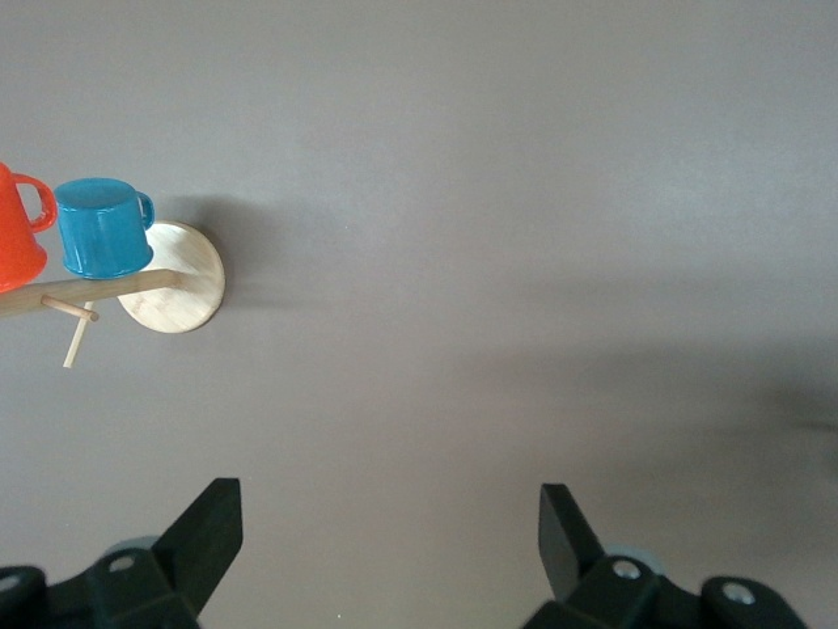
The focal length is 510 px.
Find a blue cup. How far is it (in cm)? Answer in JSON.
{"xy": [106, 216], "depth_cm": 43.3}
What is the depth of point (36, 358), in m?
0.62
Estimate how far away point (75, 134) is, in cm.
57.1
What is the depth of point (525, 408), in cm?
60.0
